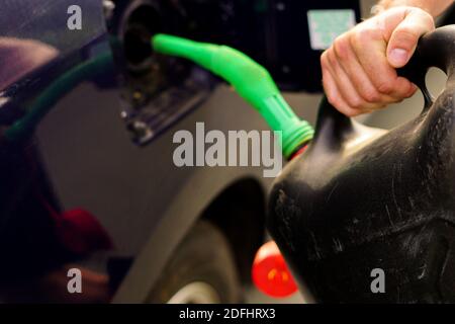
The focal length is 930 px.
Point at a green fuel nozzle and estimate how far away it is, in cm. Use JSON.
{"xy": [243, 85], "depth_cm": 105.3}
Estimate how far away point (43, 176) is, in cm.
92.7
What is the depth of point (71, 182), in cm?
96.2
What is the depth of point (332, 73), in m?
0.88
